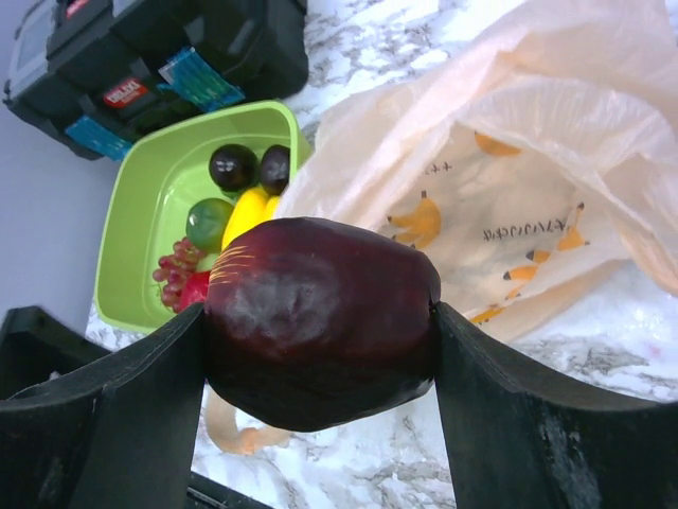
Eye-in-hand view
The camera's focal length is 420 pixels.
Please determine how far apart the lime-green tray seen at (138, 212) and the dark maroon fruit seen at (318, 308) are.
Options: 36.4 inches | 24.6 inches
24.6 inches
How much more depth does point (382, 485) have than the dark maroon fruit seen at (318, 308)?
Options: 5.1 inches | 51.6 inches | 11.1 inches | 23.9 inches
11.1 inches
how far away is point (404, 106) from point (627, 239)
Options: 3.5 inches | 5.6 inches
5.6 inches
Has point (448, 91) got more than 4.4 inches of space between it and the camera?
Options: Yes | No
Yes
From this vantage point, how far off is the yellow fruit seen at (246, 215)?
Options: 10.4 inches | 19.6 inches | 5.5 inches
19.6 inches
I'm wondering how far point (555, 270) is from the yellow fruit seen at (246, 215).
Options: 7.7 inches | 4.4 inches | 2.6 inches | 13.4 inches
13.4 inches
